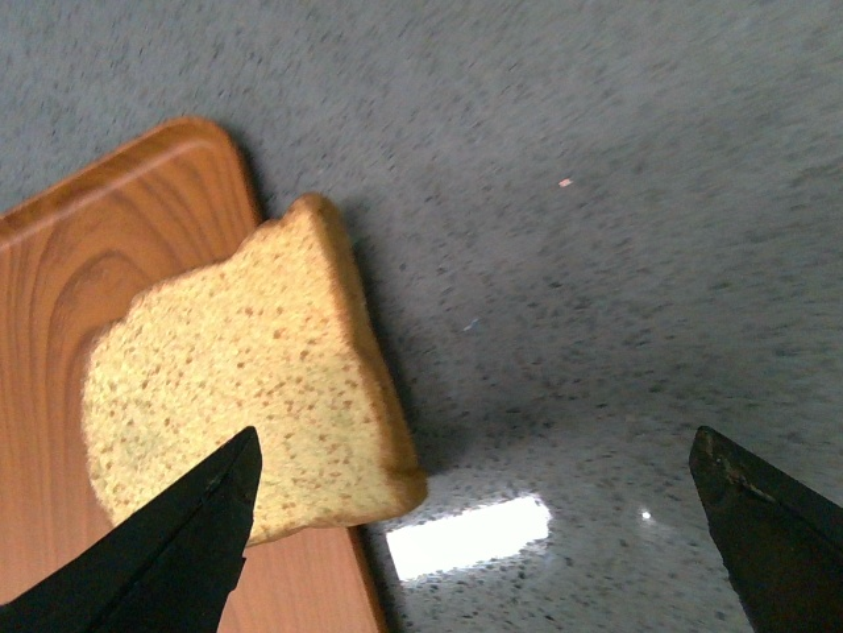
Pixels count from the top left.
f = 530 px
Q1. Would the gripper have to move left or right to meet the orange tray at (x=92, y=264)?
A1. left

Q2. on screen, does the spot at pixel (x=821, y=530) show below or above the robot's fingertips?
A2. below

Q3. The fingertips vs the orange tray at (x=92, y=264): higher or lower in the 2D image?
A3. lower

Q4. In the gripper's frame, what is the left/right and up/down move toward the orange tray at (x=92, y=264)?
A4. 0.166 metres to the left / 0.030 metres down

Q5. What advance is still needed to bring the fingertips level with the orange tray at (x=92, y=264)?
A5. approximately 0.153 metres

